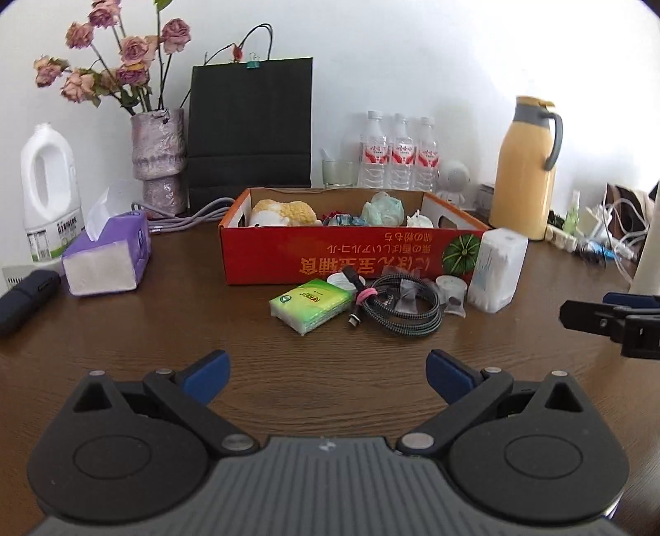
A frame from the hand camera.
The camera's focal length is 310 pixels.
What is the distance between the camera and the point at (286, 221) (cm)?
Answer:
Approx. 42 centimeters
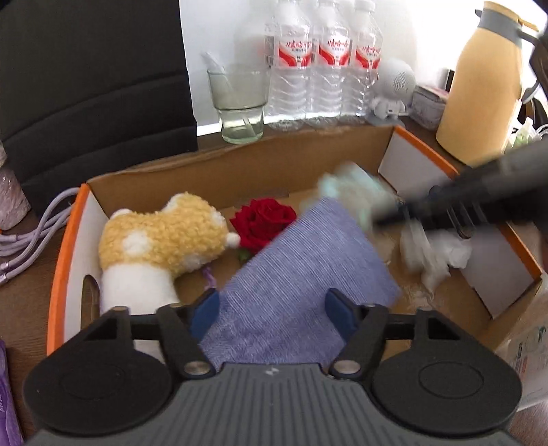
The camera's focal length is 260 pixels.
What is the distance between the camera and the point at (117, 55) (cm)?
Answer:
Approx. 17 centimeters
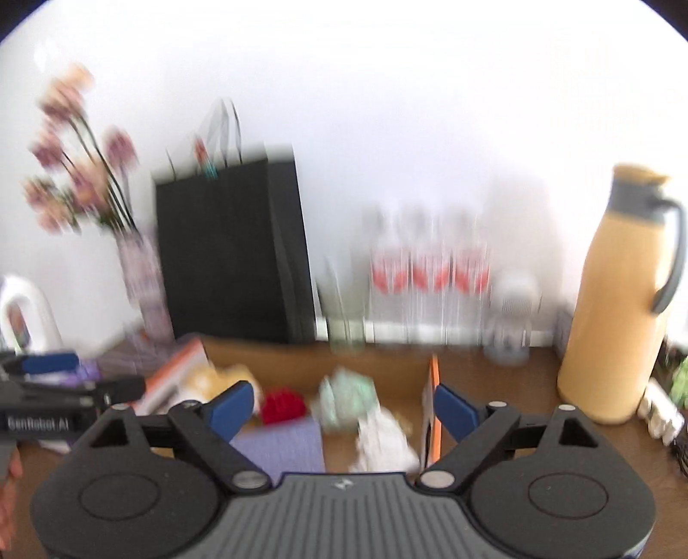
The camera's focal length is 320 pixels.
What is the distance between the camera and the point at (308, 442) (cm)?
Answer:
Approx. 31 centimeters
